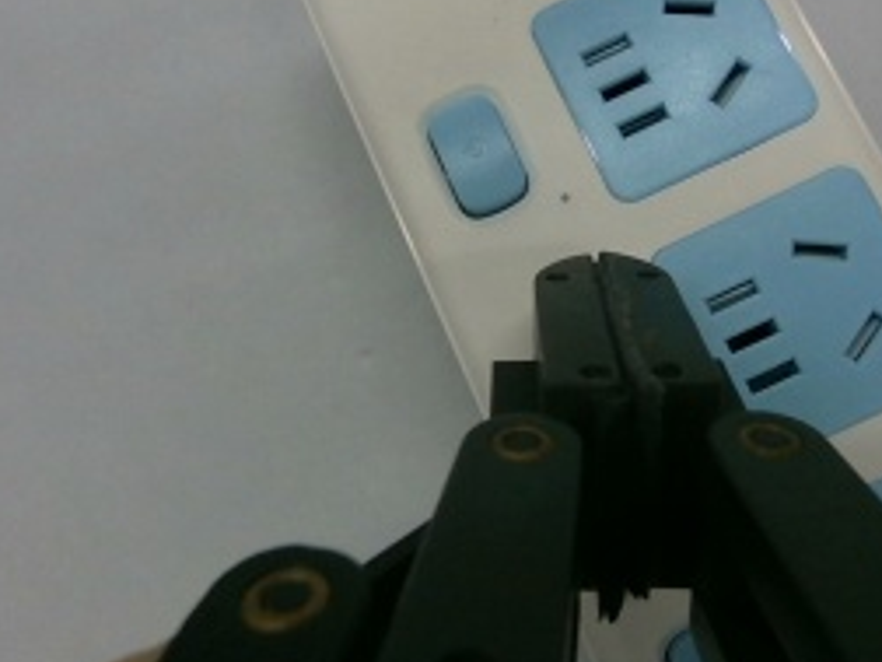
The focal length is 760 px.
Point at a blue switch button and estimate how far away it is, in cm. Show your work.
Position in the image: (474, 159)
Edges: (450, 99), (500, 207)
Apparent size = √((500 − 450)² + (207 − 99)²) = 119 px
True size ≈ 1.9 cm
Depth = focal length × true size / apparent size = 760 × 1.9 / 119 = 12.1 cm
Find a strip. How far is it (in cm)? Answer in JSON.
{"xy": [617, 162], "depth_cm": 11.5}
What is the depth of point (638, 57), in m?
0.117
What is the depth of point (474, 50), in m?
0.119
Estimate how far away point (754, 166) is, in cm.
11.3
